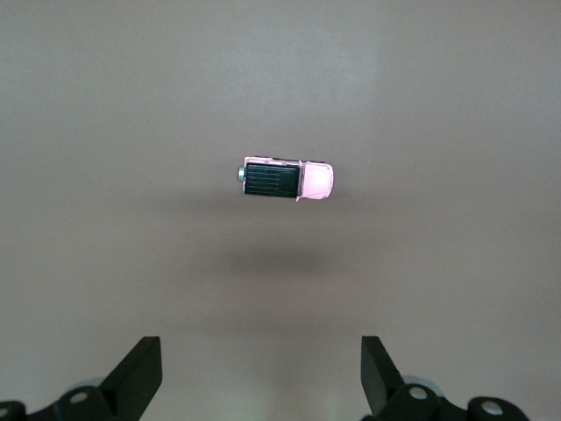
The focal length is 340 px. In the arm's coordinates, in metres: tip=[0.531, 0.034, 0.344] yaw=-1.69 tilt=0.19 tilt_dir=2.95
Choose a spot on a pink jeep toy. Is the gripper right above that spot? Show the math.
Pink jeep toy: pixel (288, 180)
Where the gripper would land: (278, 197)
Gap right in the picture: about 0.015 m
Gap up in the picture: about 0.024 m
Picture right, in the arm's axes = (cos(yaw), sin(yaw)) = (cos(-1.69), sin(-1.69)) = (-0.119, -0.993)
Picture up, in the arm's axes = (-sin(yaw), cos(yaw)) = (0.993, -0.119)
Move = gap right * picture right + gap up * picture up = 0.015 * (-0.119, -0.993) + 0.024 * (0.993, -0.119) = (0.022, -0.018) m
New position = tip + move = (0.531, 0.034) + (0.022, -0.018) = (0.553, 0.016) m
Distance to move = sqrt(0.022^2 + (-0.018)^2) = 0.028 m
Lined up (within 0.02 m)? 0.028 >= 0.02, so no
